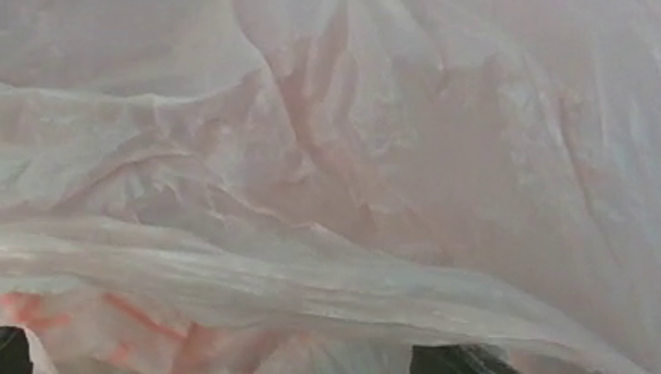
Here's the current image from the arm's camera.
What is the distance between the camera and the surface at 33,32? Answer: 17.2 cm
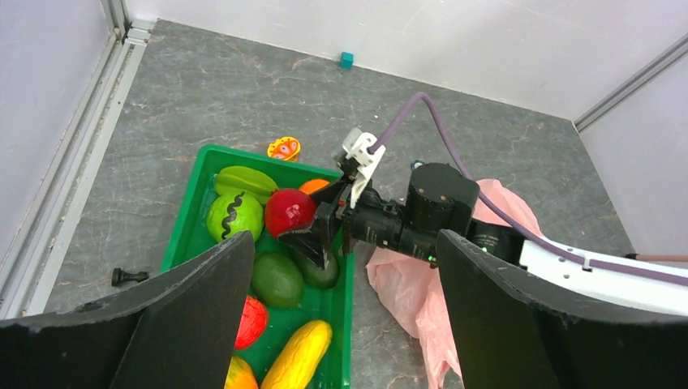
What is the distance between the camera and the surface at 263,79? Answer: 70.5 cm
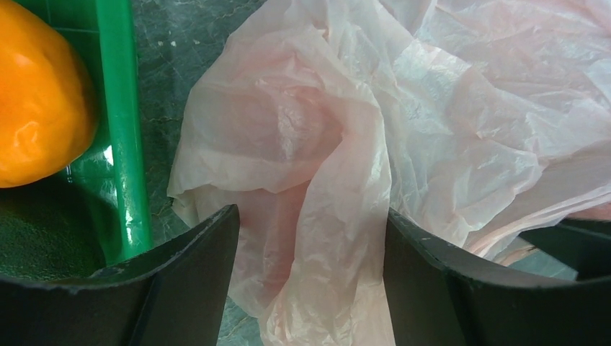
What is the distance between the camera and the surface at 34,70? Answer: 12.4 cm
